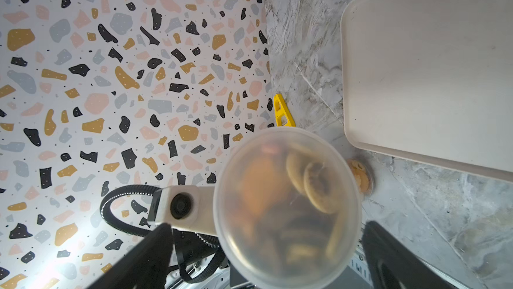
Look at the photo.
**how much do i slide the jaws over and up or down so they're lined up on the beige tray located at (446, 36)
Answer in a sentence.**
The lateral and vertical move bringing the gripper in line with the beige tray is 24 centimetres to the right and 6 centimetres up.

